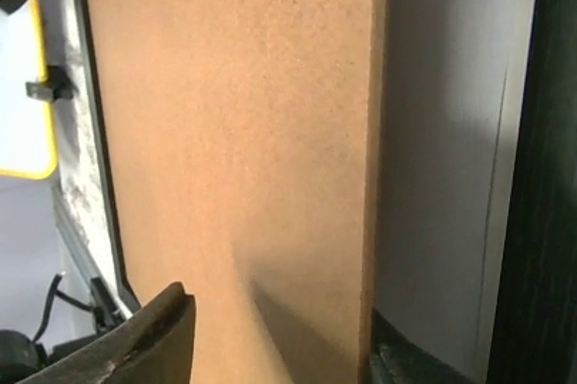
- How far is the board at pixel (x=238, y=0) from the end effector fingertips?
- It measures 7.8 cm.
